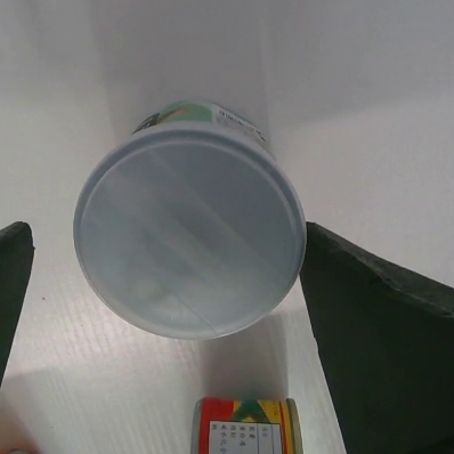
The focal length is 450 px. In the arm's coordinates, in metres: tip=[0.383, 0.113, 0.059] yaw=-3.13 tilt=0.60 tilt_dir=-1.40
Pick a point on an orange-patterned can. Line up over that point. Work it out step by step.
Orange-patterned can: pixel (229, 426)
Going straight down, the gripper lands at: (163, 230)
Gap right in the picture ~ 0.027 m
Gap up in the picture ~ -0.095 m
Picture right, in the arm's axes = (cos(yaw), sin(yaw)) = (cos(-3.13), sin(-3.13)) = (-1.000, -0.012)
Picture up, in the arm's axes = (-sin(yaw), cos(yaw)) = (0.012, -1.000)
Move = gap right * picture right + gap up * picture up = 0.027 * (-1.000, -0.012) + (-0.095) * (0.012, -1.000) = (-0.028, 0.095) m
Target = tip + move = (0.383, 0.113) + (-0.028, 0.095) = (0.355, 0.208) m
Distance to move = sqrt((-0.028)**2 + 0.095**2) = 0.099 m
Lined up to begin with (within 0.02 m)? 0.099 >= 0.02, so no
